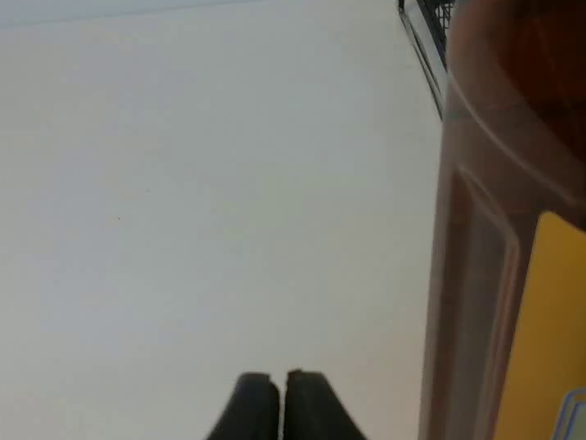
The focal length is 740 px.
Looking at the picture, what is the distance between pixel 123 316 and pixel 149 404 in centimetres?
5.1

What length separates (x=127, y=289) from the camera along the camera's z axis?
0.336 m

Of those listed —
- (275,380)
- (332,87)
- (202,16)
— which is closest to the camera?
(275,380)

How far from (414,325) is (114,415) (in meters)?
0.129

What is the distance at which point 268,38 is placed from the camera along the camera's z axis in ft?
1.701

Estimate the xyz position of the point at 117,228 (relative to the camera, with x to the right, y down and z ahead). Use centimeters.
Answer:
(-8.9, 0.4, 37.0)

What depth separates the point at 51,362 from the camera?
306mm

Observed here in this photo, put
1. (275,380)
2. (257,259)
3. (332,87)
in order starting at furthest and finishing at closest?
(332,87)
(257,259)
(275,380)

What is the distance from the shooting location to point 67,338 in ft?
1.037

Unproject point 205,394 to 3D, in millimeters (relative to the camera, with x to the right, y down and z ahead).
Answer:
(-35, 69, 290)

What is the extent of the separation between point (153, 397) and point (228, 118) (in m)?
0.203

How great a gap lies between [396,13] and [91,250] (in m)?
0.300

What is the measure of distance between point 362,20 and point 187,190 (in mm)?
218

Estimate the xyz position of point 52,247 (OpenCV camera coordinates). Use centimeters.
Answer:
(-11.9, 1.4, 36.2)

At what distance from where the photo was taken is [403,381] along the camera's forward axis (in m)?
0.292

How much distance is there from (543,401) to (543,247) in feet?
0.100

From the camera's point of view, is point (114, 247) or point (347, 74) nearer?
point (114, 247)

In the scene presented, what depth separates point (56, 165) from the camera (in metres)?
0.415

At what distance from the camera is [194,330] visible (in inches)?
12.45

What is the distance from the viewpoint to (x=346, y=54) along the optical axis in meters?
0.497

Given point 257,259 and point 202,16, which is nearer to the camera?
point 257,259

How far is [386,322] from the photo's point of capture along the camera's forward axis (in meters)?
0.315

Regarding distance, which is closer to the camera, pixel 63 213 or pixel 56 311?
pixel 56 311
